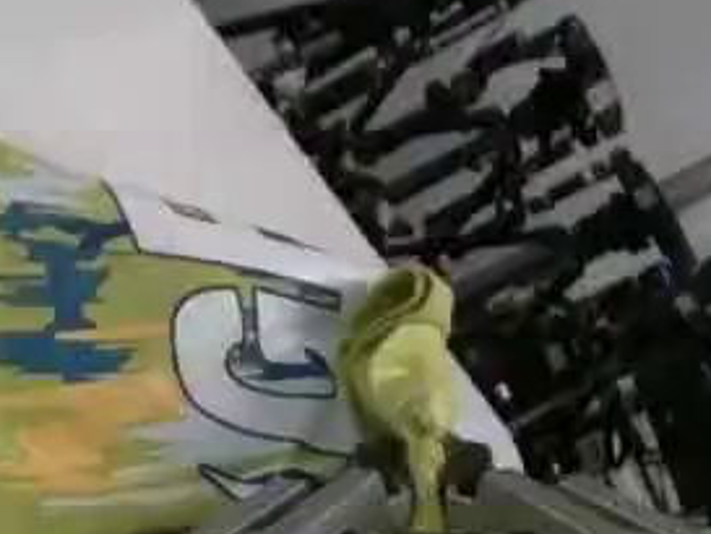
Let me know the depth of the spot at pixel <292, 22>. Answer in meters. Number only.
Answer: 1.35
Where along the depth axis is the spot at pixel <358, 126>, counting from the camera in meters? Number only.
Answer: 1.33
Tell me the distance between the spot at pixel <358, 126> and the spot at pixel <563, 431>. Answer in meters. Number only.
Answer: 0.69
